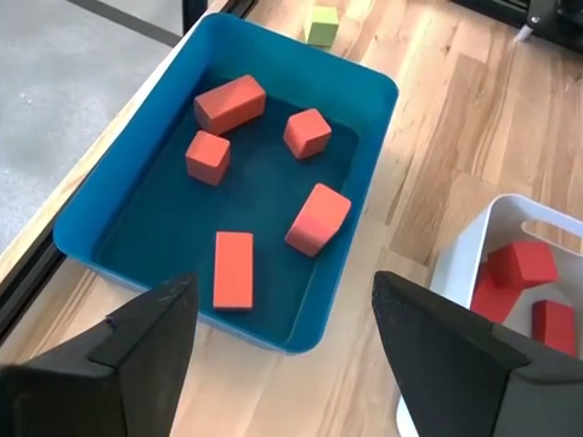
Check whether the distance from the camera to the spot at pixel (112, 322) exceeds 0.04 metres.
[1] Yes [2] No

[1] Yes

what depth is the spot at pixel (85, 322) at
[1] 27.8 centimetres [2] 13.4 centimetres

[1] 27.8 centimetres

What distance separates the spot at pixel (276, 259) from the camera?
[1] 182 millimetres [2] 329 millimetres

[2] 329 millimetres

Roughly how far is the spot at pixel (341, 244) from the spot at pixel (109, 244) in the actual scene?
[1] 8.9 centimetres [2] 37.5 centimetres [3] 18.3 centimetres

[3] 18.3 centimetres

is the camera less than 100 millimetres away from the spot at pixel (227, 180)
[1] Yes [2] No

[2] No

